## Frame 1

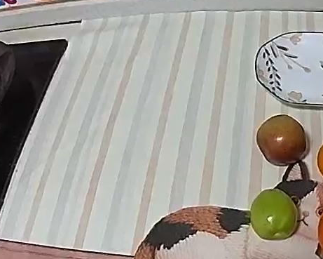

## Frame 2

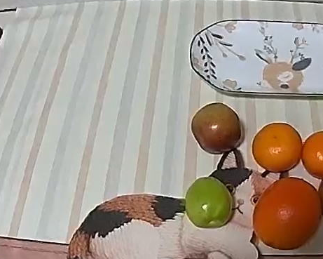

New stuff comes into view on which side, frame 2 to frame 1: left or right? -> Left
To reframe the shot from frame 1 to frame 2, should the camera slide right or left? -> Right
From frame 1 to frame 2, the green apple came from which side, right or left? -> Right
